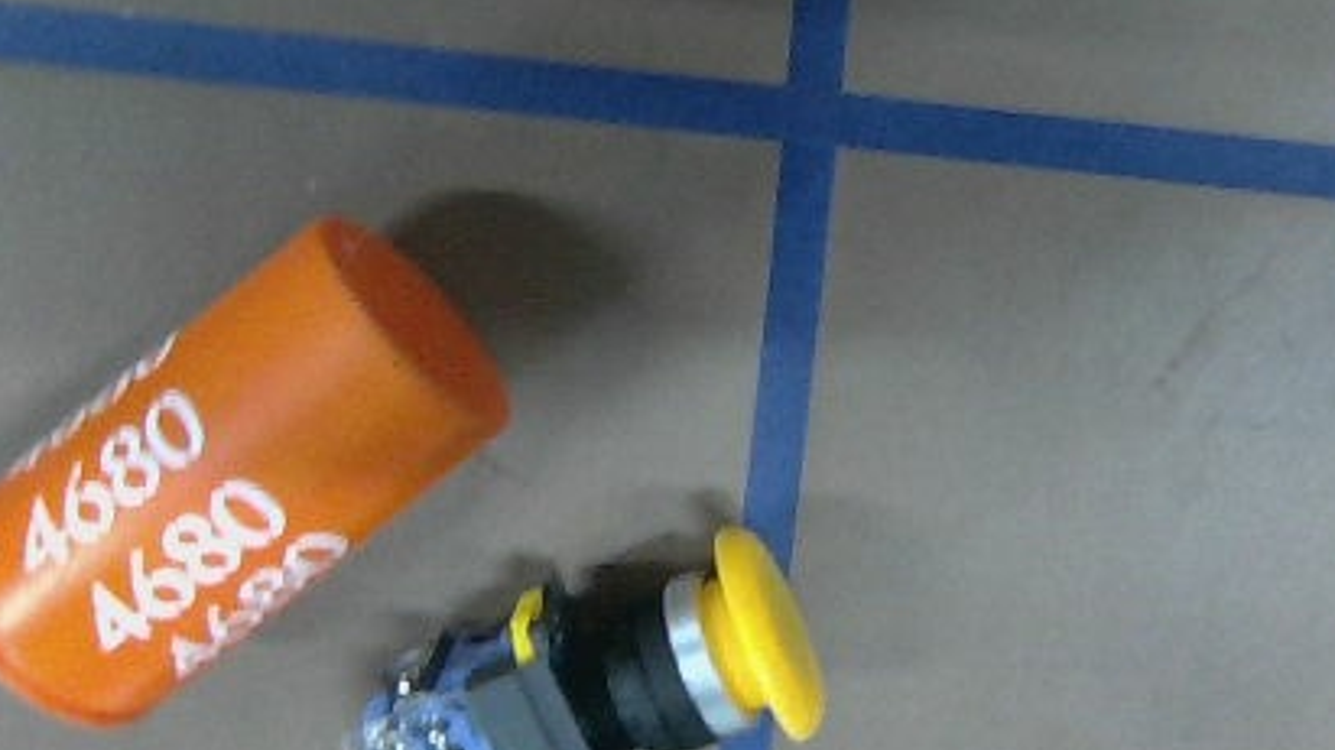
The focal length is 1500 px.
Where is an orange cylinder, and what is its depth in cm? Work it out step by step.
Location: (241, 456)
Endpoints: (125, 371), (301, 587)
Apparent size = sqrt((301 - 125)^2 + (587 - 371)^2) = 279 px
Actual size ≈ 4.3 cm
Depth = focal length * actual size / apparent size = 1500 * 4.3 / 279 = 23.1 cm
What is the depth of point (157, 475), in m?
0.224
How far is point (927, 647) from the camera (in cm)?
28.6
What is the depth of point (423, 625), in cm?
27.7
